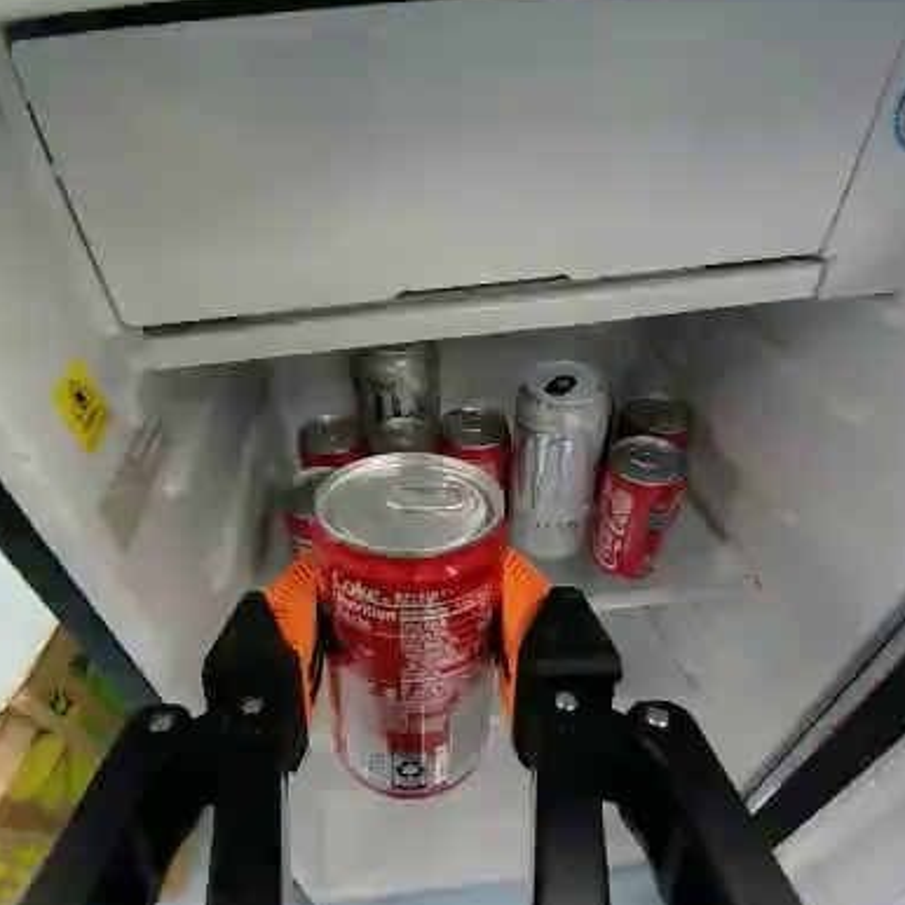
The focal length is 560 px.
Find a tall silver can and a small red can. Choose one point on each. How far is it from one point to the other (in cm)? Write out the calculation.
Tall silver can: at (559, 460), depth: about 39.6 cm
Small red can: at (409, 685), depth: about 16.2 cm
Difference in the image plane: about 12.7 cm
Depth difference = 39.6 - 16.2 = 23.4 cm
Distance = sqrt(difference in the image plane^2 + depth difference^2) = sqrt(12.7^2 + 23.4^2) = 26.6 cm
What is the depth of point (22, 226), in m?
0.20
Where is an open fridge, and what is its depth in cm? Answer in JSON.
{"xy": [484, 148], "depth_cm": 21.5}
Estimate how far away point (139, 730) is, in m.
0.12
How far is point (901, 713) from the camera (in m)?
0.33
